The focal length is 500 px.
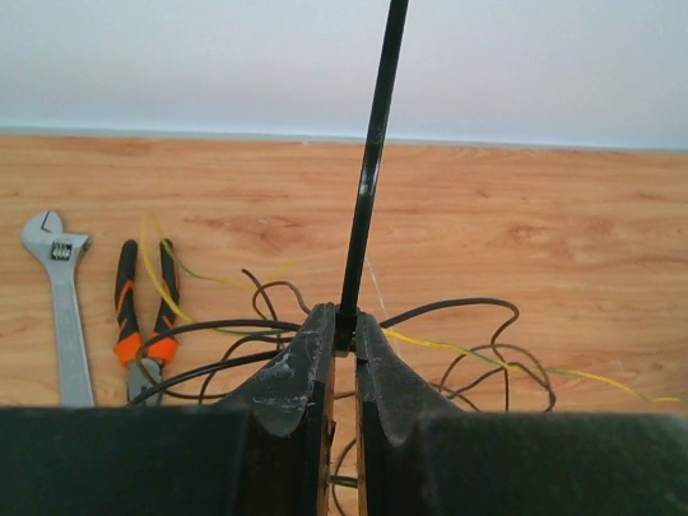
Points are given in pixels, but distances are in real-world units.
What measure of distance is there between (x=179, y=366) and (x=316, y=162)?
306mm

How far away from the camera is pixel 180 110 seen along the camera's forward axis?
628mm

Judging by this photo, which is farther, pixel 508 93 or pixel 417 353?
pixel 508 93

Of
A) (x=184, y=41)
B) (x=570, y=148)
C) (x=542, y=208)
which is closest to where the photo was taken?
(x=184, y=41)

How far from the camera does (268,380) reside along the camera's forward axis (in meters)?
0.09

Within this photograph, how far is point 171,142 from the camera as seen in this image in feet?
2.03

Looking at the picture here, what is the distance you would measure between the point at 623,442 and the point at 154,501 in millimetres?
30

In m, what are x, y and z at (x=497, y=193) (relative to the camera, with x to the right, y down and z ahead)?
(0.201, -0.085, 0.651)

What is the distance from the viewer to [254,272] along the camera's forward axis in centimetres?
52.9

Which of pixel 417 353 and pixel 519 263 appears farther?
pixel 519 263

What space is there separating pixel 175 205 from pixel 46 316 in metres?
0.17

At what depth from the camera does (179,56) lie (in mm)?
569

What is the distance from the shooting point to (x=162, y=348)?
44.8 cm

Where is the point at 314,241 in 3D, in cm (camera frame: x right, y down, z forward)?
(-3.4, -1.9, 56.3)

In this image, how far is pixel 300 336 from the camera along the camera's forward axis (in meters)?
0.12

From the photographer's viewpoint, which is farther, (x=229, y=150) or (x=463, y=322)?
(x=229, y=150)

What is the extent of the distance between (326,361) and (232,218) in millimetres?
481

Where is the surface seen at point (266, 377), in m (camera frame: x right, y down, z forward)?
(-0.014, 0.022, 0.093)

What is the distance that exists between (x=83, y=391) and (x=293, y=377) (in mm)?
409

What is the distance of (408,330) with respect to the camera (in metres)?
0.52

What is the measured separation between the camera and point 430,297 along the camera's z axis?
0.54m

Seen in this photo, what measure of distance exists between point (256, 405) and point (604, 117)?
2.576 feet

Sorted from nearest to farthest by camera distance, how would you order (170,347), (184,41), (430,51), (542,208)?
(170,347) → (184,41) → (430,51) → (542,208)
